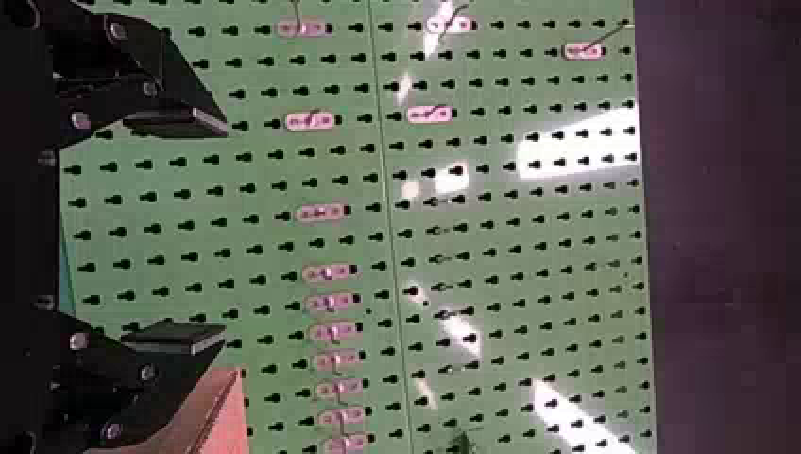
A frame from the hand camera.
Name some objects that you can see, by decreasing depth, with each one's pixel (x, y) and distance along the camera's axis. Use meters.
- green pegboard: [418, 227], 0.691 m
- pink pegboard hook: [337, 390], 0.683 m
- pink pegboard hook: [335, 303], 0.675 m

